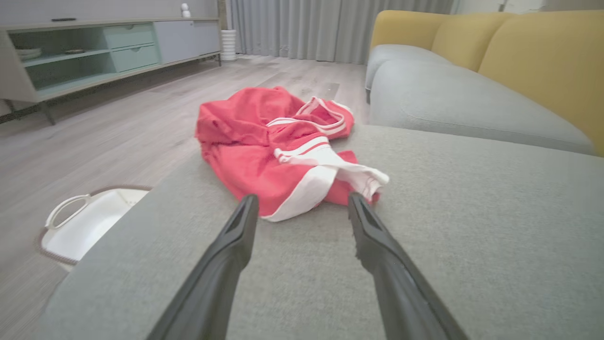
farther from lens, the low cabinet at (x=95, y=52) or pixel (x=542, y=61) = the low cabinet at (x=95, y=52)
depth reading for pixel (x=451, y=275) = 196 millimeters
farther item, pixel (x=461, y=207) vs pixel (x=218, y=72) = pixel (x=218, y=72)
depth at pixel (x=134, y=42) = 1688 millimeters
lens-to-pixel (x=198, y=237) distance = 228 millimeters
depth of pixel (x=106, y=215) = 621 millimeters
